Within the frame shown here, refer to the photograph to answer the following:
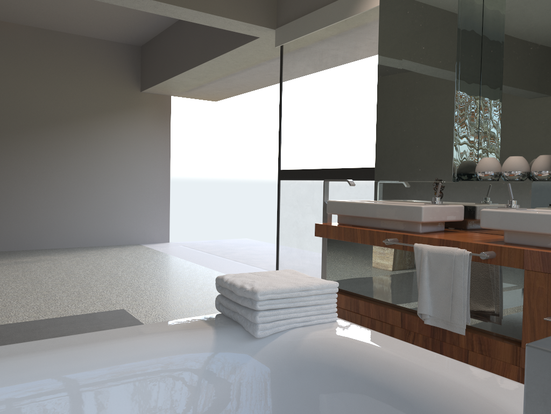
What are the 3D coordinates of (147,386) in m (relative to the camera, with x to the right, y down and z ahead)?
(-0.34, 0.49, 1.28)

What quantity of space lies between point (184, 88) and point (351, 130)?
2.56m

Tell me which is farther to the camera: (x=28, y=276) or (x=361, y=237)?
(x=28, y=276)

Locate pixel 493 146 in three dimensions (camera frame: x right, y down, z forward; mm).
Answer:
(1258, -319, 2757)

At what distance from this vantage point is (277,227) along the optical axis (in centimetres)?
433

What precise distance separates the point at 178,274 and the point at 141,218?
8.75 feet

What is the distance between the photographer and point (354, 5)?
11.1 feet

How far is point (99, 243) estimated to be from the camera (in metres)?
6.99

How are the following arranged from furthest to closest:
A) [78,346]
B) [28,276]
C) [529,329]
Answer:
[28,276] → [529,329] → [78,346]

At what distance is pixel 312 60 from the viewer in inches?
380

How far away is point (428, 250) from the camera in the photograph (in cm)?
220

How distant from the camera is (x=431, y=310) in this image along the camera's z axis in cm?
218

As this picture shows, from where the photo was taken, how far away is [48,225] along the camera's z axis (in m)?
6.60

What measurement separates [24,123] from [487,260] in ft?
20.4

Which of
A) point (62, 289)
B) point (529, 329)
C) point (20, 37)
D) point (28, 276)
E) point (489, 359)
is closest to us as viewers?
point (529, 329)

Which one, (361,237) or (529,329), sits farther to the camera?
(361,237)

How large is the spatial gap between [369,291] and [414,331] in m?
0.38

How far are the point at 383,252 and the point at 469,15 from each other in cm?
144

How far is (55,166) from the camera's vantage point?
21.7 ft

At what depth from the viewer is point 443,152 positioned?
2.76 metres

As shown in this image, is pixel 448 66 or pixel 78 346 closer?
pixel 78 346

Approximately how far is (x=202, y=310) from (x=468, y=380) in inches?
105

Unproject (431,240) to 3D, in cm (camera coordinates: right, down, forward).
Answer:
(75, 18, 229)
